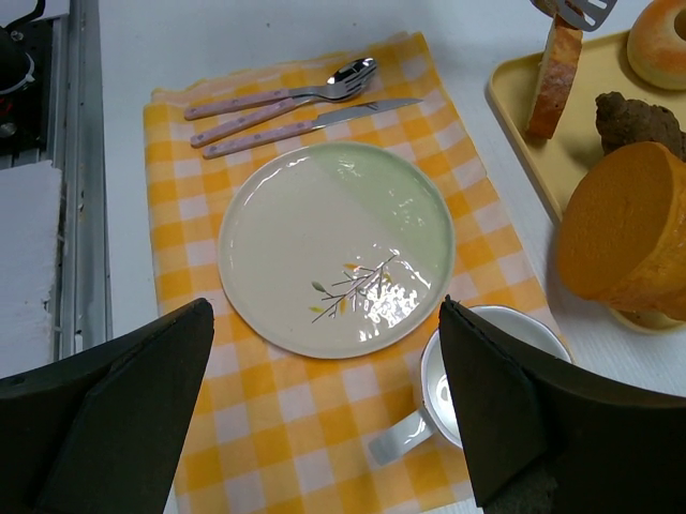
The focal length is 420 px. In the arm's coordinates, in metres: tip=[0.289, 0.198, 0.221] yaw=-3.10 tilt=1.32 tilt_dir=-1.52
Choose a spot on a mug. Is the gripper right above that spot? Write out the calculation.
Mug: pixel (434, 417)
Spot straight below the gripper: (344, 390)
Offset right in the picture ≈ 0.051 m
Offset up in the picture ≈ -0.027 m
Picture right, in the arm's axes = (cos(yaw), sin(yaw)) = (cos(-3.10), sin(-3.10)) = (-0.999, -0.042)
Picture up, in the arm's axes = (-sin(yaw), cos(yaw)) = (0.042, -0.999)
Move = offset right * picture right + offset up * picture up = 0.051 * (-0.999, -0.042) + (-0.027) * (0.042, -0.999) = (-0.052, 0.025) m
Goal = tip + move = (0.289, 0.198) + (-0.052, 0.025) = (0.237, 0.223) m
Distance to move = sqrt((-0.052)^2 + 0.025^2) = 0.058 m
Lined up (within 0.02 m)? 0.058 >= 0.02, so no
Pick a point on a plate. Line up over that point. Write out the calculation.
Plate: pixel (337, 259)
Spot straight below the gripper: (344, 390)
Offset right in the picture ≈ -0.007 m
Offset up in the picture ≈ 0.111 m
Picture right, in the arm's axes = (cos(yaw), sin(yaw)) = (cos(-3.10), sin(-3.10)) = (-0.999, -0.042)
Picture up, in the arm's axes = (-sin(yaw), cos(yaw)) = (0.042, -0.999)
Move = offset right * picture right + offset up * picture up = -0.007 * (-0.999, -0.042) + 0.111 * (0.042, -0.999) = (0.012, -0.111) m
Goal = tip + move = (0.289, 0.198) + (0.012, -0.111) = (0.301, 0.087) m
Distance to move = sqrt(0.012^2 + (-0.111)^2) = 0.112 m
Lined up before moving (within 0.02 m)? 0.112 >= 0.02, so no
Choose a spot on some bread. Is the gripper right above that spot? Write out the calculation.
Bread: pixel (555, 74)
Spot straight below the gripper: (344, 390)
Offset right in the picture ≈ 0.180 m
Offset up in the picture ≈ 0.250 m
Picture right, in the arm's axes = (cos(yaw), sin(yaw)) = (cos(-3.10), sin(-3.10)) = (-0.999, -0.042)
Picture up, in the arm's axes = (-sin(yaw), cos(yaw)) = (0.042, -0.999)
Move = offset right * picture right + offset up * picture up = 0.180 * (-0.999, -0.042) + 0.250 * (0.042, -0.999) = (-0.169, -0.257) m
Goal = tip + move = (0.289, 0.198) + (-0.169, -0.257) = (0.120, -0.059) m
Distance to move = sqrt((-0.169)^2 + (-0.257)^2) = 0.308 m
Lined up (within 0.02 m)? 0.308 >= 0.02, so no
